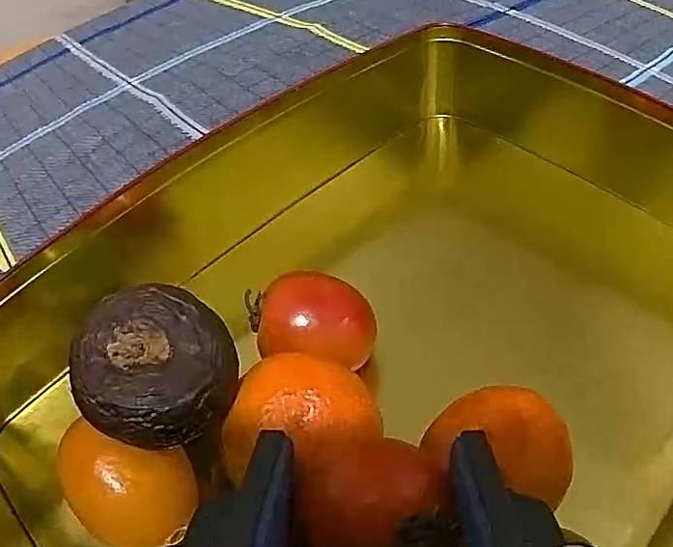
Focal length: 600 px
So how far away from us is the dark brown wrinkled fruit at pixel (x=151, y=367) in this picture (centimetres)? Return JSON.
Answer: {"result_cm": 12.3}
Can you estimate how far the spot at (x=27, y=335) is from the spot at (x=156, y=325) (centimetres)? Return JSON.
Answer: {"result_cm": 6.4}
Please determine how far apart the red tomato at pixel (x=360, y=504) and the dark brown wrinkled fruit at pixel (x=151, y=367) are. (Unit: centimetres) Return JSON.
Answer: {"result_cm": 5.5}
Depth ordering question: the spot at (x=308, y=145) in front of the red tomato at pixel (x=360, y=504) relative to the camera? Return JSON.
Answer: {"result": false}
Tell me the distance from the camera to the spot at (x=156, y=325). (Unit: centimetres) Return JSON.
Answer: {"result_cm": 12.9}
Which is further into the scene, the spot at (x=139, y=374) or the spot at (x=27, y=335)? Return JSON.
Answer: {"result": "spot at (x=27, y=335)"}
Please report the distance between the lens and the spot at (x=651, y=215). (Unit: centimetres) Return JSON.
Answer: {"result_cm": 20.7}
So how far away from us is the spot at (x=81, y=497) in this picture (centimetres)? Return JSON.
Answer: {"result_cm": 12.8}
